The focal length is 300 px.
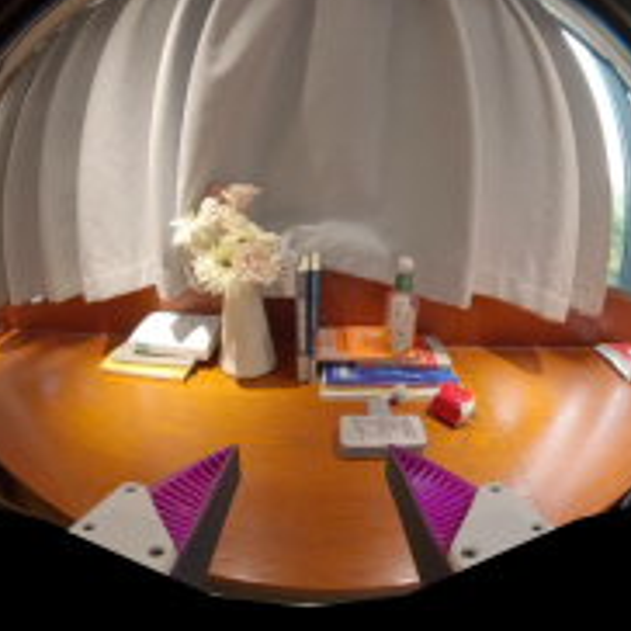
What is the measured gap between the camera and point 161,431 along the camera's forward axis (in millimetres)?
472

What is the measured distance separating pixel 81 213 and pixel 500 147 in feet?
3.396

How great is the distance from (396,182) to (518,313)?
1.646 feet

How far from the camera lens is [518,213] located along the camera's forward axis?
586mm

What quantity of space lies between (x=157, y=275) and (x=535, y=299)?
867mm

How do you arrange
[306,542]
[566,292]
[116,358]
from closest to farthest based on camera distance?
1. [306,542]
2. [566,292]
3. [116,358]

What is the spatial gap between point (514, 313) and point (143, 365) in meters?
0.996

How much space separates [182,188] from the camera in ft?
1.698

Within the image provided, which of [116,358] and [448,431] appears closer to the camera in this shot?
[448,431]

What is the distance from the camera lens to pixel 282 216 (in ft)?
2.273

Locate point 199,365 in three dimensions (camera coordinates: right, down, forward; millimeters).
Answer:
(-280, 119, 688)

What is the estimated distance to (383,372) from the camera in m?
0.618

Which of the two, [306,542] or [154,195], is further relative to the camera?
[154,195]

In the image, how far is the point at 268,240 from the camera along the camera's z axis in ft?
1.758

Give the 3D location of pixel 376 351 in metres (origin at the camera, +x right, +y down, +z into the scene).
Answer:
(0.131, 0.077, 0.644)

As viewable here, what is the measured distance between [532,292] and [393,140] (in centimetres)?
48.6

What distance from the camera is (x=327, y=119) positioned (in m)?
0.576

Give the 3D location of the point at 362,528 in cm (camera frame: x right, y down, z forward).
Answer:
(6.2, 27.3, 31.7)

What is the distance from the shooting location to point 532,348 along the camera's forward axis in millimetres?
753

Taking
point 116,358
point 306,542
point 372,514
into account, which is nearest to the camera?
point 306,542

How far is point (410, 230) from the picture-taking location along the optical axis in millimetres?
649

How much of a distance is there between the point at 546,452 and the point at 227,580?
1.832 feet
